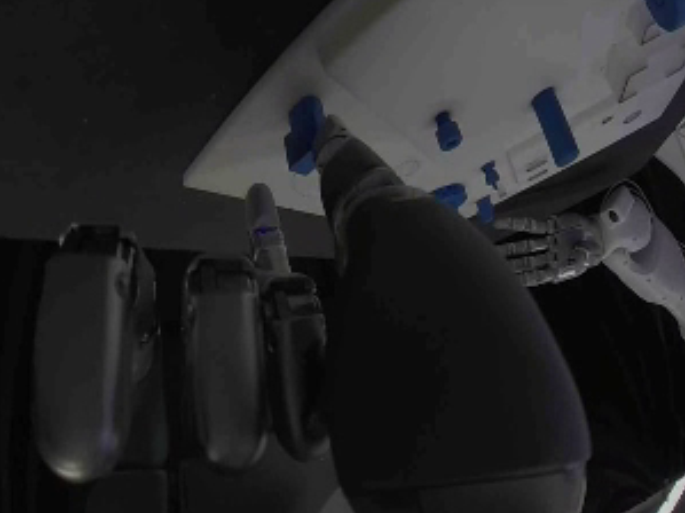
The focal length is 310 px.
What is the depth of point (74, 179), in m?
0.146
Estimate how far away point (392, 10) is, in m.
0.094
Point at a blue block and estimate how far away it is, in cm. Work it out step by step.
Location: (562, 147)
Opposite edges: (541, 93), (570, 163)
Size in pixels = sqrt((570 - 541)^2 + (163 - 93)^2) = 76 px
True size: about 3.8 cm
Depth = focal length * true size / size in pixels = 310 * 3.8 / 76 = 15.5 cm
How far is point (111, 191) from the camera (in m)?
0.167
